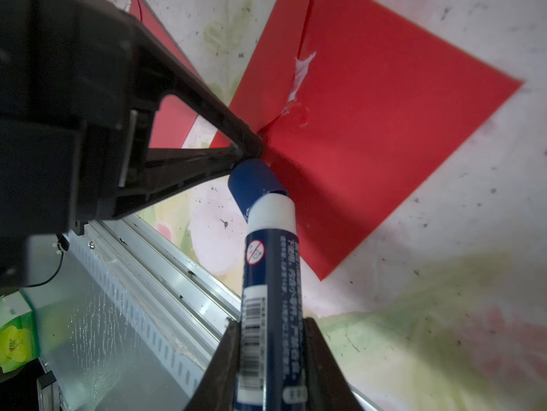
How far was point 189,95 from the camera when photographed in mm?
84

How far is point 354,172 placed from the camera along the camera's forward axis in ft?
0.370

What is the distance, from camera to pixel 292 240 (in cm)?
10.1

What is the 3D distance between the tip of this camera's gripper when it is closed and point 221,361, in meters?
0.031

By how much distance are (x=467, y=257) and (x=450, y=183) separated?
0.094ft

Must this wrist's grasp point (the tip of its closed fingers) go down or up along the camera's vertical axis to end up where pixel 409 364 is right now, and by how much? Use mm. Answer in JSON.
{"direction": "down", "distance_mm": 23}

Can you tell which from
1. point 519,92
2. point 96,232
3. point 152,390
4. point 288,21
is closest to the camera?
point 519,92

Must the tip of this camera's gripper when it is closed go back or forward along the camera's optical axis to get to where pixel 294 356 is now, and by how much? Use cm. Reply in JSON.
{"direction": "back", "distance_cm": 2.1}

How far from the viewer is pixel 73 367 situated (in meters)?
0.422

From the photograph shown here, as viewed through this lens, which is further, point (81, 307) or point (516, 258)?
point (81, 307)

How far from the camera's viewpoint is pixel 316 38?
0.112m

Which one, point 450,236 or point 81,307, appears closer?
point 450,236

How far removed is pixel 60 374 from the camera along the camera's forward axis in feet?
1.576

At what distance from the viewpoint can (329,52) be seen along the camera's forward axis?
0.360 ft

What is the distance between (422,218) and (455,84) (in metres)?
0.050

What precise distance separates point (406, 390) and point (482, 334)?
1.81 inches

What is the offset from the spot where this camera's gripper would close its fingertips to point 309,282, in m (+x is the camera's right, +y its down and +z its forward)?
(0.023, -0.007, 0.041)

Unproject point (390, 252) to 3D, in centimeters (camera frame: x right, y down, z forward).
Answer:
(5.5, 2.1, 11.1)

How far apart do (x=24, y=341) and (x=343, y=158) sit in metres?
0.817

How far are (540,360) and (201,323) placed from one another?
20.1 centimetres

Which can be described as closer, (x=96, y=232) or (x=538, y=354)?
(x=538, y=354)

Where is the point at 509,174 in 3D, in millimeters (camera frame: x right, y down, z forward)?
(86, -10, 85)

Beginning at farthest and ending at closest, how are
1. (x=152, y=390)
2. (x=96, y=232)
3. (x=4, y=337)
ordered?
(x=4, y=337), (x=96, y=232), (x=152, y=390)

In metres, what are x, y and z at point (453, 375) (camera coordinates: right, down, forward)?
(0.080, 0.071, 0.105)

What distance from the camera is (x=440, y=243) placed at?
99 millimetres

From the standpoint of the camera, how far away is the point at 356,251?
119 millimetres

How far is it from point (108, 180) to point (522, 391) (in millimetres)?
172
